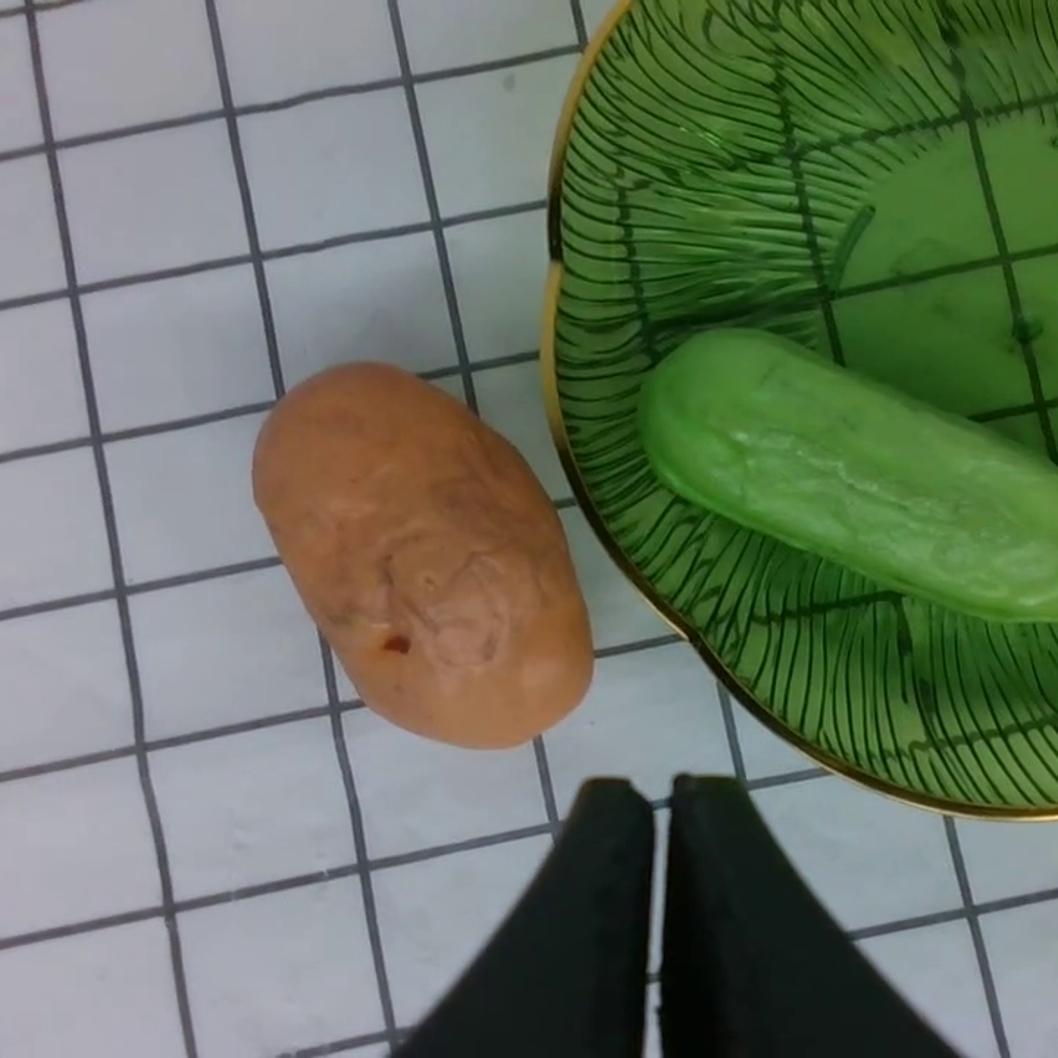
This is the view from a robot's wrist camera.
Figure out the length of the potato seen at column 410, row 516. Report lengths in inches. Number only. 3.6
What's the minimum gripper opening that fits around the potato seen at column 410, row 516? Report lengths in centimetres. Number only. 5.7
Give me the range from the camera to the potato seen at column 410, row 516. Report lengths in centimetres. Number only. 27.5
